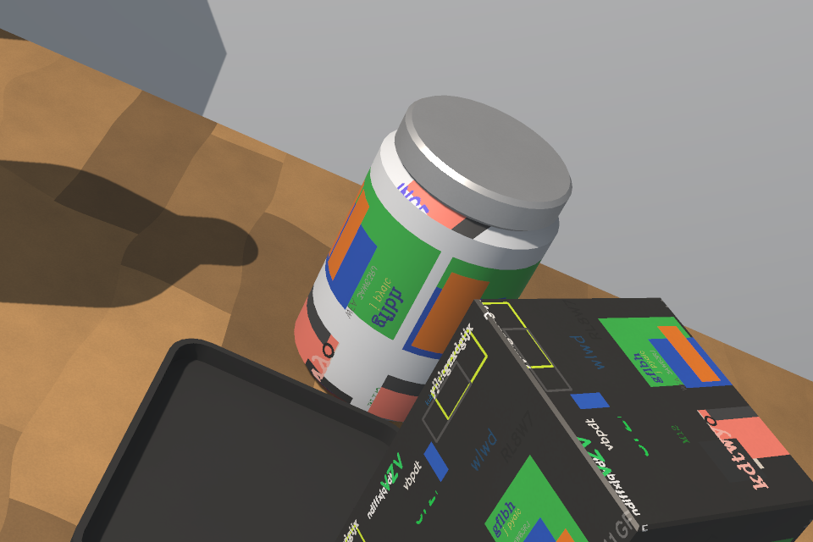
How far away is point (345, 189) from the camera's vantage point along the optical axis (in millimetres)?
725

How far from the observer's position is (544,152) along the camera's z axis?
56.5 cm

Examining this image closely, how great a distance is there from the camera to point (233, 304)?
607mm

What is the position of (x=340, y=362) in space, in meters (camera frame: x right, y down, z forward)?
(-0.028, 0.038, 0.571)

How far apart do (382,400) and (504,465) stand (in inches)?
9.99

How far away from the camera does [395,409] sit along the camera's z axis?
1.892 feet

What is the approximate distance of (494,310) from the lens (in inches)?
12.99

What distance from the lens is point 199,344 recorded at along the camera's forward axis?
558mm

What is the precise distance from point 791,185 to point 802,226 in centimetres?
2.9

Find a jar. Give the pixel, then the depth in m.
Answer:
(428, 248), 0.531 m

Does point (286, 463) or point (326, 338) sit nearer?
point (286, 463)

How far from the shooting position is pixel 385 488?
0.36 metres

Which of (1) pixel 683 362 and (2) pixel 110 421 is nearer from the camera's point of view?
(1) pixel 683 362

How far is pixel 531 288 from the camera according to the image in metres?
0.72

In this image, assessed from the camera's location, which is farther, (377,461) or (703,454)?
(377,461)

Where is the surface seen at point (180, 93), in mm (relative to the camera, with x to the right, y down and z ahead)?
(-133, -105, 799)

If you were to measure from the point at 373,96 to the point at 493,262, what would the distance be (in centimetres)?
27.6

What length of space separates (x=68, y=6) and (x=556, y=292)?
0.32 metres
